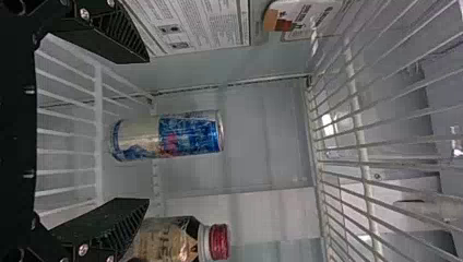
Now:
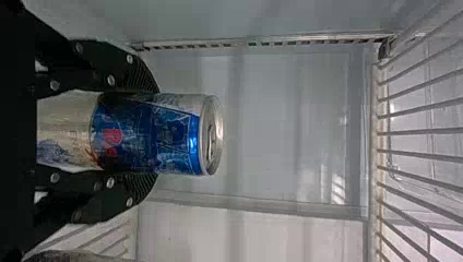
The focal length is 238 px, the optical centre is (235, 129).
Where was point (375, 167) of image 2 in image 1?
[315, 151]
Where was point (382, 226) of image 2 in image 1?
[324, 185]
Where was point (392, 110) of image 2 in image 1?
[318, 115]
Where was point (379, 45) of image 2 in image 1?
[305, 79]
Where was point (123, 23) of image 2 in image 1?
[150, 80]
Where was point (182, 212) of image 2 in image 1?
[196, 202]
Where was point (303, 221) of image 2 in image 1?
[277, 193]
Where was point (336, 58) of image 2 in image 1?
[283, 87]
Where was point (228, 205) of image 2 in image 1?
[227, 192]
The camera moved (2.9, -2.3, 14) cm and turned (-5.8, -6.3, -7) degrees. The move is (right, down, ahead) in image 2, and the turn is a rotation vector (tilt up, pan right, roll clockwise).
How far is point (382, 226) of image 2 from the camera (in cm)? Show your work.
Same point in image 1: (324, 185)
Lens distortion: small
With the camera's turn undone = (324, 185) rotated by (5.8, 6.3, 7) degrees = (347, 174)
Parallax in y = 174 - 226 = -52 px
Pixels from centre = 174 - 129 = 45 px
Depth = (focal length * move down - pixels from centre * move ahead) / parallax = (238 * (-2.3) - 45 * 14) / (-52) = (-547.4 - 630) / (-52) = -1177.4 / (-52) = 22.6 cm
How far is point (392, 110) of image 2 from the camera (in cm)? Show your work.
Same point in image 1: (318, 115)
Lens distortion: small
With the camera's turn undone = (318, 115) rotated by (5.8, 6.3, 7) degrees = (352, 102)
Parallax in x = 352 - 392 = -40 px
Pixels from centre = 352 - 235 = 117 px
Depth = (focal length * move right - pixels from centre * move ahead) / parallax = (238 * 2.9 - 117 * 14) / (-40) = (690.2 - 1638) / (-40) = -947.8 / (-40) = 23.7 cm
